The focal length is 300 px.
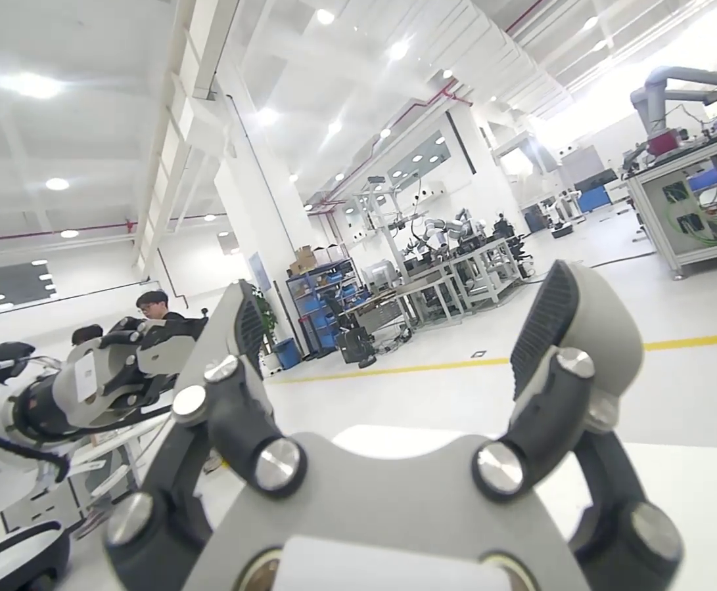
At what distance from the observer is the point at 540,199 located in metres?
5.712

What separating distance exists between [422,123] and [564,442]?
7216mm

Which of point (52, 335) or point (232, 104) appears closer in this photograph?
point (232, 104)

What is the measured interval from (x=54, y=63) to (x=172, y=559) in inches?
223.59

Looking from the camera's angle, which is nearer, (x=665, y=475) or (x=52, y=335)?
(x=665, y=475)

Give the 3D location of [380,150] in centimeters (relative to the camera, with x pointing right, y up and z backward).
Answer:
(53.7, 339.4, -637.1)

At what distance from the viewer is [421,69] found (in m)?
4.609

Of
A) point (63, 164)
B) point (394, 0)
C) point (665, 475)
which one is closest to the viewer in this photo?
point (665, 475)

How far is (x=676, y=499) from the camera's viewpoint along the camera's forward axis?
0.857 ft

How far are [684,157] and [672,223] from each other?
1.682ft

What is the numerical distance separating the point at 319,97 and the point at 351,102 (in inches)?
23.06

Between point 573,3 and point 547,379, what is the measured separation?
7.045 metres

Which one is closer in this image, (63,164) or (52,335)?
(63,164)

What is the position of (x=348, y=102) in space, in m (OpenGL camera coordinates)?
(-0.174, 3.615, -5.056)

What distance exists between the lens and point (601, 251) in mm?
3772

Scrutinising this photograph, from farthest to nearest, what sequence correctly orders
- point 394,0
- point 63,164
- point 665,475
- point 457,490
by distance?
point 63,164 → point 394,0 → point 665,475 → point 457,490

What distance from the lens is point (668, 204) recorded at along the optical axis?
2030 mm

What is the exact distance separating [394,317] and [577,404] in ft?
15.117

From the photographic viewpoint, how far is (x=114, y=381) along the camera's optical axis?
0.284m

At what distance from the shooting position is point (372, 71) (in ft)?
14.659

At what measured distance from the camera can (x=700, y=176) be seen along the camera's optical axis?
202.1cm

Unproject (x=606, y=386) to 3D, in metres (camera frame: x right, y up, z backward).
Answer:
(0.061, -0.022, -0.069)

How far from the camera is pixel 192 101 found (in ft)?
13.746
